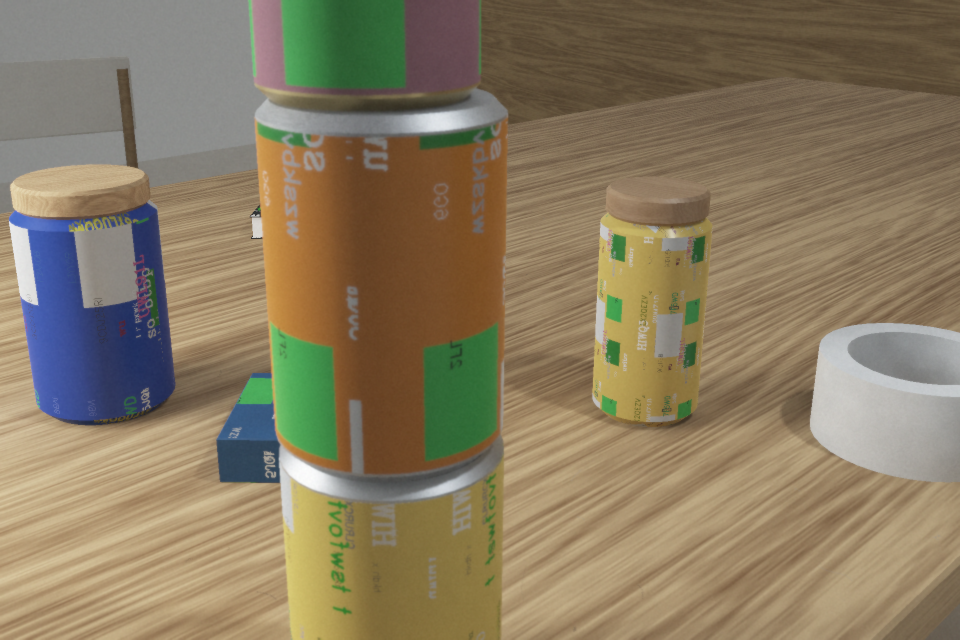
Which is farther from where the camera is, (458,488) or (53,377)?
(53,377)

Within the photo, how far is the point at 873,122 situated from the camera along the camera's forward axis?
1.55 metres

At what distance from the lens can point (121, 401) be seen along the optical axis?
0.60m

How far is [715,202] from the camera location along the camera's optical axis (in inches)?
43.38

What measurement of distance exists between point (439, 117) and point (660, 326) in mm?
318

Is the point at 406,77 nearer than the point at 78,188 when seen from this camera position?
Yes

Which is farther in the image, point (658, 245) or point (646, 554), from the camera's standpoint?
point (658, 245)

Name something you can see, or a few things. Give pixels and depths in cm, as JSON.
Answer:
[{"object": "jar", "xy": [651, 299], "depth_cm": 57.7}]

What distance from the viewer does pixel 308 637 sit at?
0.35 metres

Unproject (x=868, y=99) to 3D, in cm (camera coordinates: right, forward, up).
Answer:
(63.8, 176.0, 36.2)

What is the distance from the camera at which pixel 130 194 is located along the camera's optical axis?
22.74 inches

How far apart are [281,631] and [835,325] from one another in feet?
1.60

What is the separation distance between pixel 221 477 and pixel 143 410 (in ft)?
0.31

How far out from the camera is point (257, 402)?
1.892 ft

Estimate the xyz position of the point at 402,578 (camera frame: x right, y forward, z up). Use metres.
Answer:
(-0.024, 0.330, -0.080)

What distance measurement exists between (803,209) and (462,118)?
85.3cm

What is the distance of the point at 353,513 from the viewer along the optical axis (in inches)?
12.71

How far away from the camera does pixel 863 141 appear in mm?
1418
